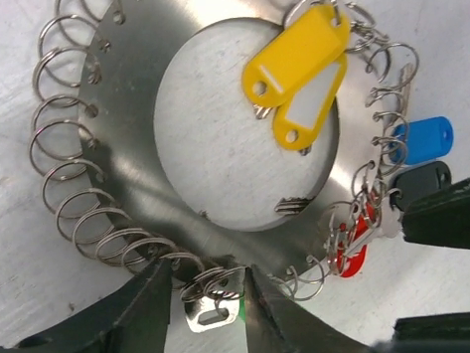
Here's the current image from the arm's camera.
Which way the yellow key at pixel (x=306, y=47) moves to reach the blue key at pixel (x=430, y=141), left or right in the image: right.
Along the image's vertical axis, the blue key at pixel (x=430, y=141) is displaced from the yellow key at pixel (x=306, y=47) in this direction: down.
